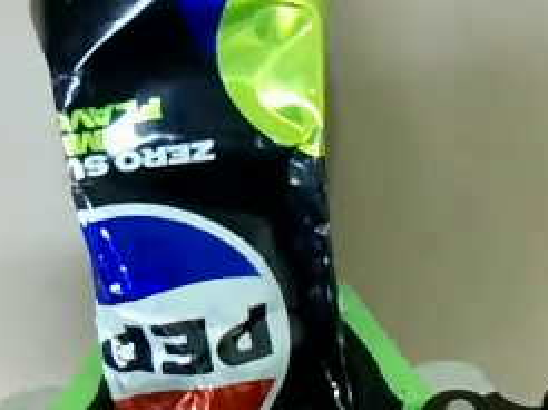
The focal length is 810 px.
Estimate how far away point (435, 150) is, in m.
0.161
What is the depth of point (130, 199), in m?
0.117
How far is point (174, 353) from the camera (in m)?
0.119
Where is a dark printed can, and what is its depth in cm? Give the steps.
Location: (188, 36)
Edge pixels: (95, 272), (330, 253)
Apparent span = √((330 - 95)² + (272 - 253)²) = 236 px
True span ≈ 3.6 cm
Depth = focal length × true span / apparent span = 810 × 3.6 / 236 = 12.4 cm
